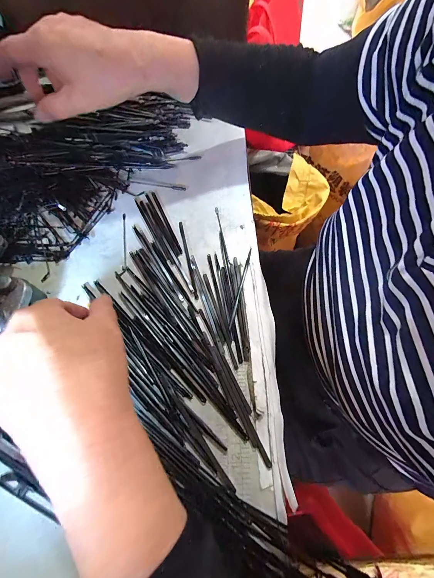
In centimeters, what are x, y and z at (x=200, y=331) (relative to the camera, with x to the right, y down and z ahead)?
(-1.5, 4.0, 23.1)

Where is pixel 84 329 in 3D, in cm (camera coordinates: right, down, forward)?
(-8.4, 2.6, 15.8)

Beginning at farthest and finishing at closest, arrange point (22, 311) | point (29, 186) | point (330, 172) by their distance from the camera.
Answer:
point (330, 172) > point (29, 186) > point (22, 311)

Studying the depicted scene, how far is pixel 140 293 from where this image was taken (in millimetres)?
247

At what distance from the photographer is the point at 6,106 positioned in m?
0.380

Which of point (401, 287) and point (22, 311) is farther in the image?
point (401, 287)

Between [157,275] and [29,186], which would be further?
[29,186]

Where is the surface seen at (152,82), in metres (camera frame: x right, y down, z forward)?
(-0.063, -0.203, 0.242)

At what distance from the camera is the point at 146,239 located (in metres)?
0.279

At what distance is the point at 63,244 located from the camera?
10.77 inches

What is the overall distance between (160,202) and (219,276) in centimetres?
13.0

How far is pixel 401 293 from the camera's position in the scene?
0.574ft

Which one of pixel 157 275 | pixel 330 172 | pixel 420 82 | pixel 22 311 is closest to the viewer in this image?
pixel 22 311

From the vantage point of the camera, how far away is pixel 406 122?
0.194 m

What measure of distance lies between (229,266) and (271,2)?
77.2 cm

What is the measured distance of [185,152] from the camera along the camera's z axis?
13.56 inches

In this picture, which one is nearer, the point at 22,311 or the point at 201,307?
the point at 22,311

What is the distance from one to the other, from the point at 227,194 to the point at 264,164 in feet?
1.670

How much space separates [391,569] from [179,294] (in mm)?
448

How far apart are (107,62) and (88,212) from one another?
0.473ft

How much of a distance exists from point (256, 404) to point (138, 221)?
0.231m

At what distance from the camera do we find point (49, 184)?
29.9cm

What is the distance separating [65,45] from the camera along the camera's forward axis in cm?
20.9
